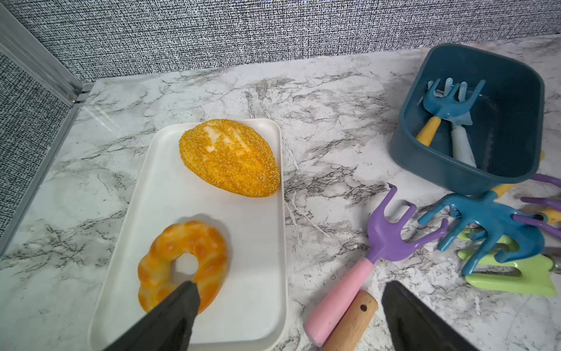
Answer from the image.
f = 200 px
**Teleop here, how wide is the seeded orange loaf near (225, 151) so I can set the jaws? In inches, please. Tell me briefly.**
About 3.5 inches.

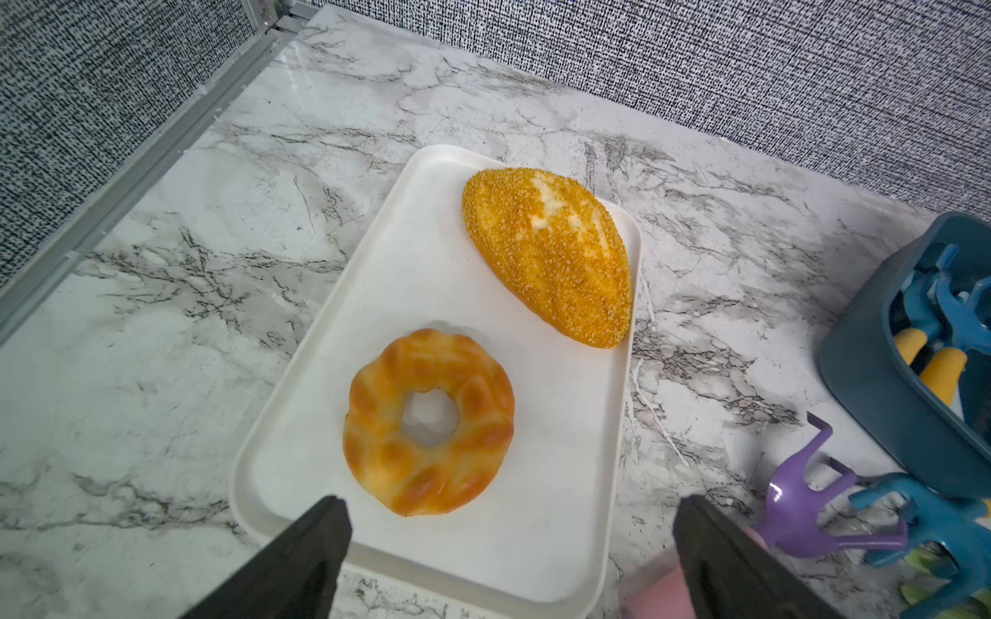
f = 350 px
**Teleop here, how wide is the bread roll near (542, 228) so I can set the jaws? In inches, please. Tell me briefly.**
About 3.4 inches.

